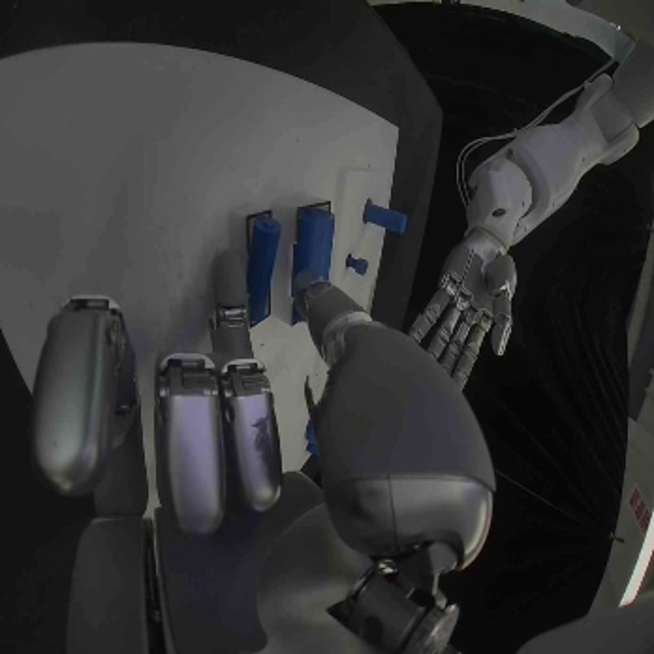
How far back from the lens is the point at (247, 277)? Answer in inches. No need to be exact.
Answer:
About 6 in
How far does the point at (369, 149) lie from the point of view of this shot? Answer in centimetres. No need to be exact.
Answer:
About 26 cm
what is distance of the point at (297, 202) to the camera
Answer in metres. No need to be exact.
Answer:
About 0.18 m
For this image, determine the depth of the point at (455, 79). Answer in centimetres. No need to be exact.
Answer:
About 93 cm
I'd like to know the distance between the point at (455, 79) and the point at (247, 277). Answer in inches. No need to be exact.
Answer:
About 54 in
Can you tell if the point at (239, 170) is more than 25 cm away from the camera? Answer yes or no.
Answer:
No
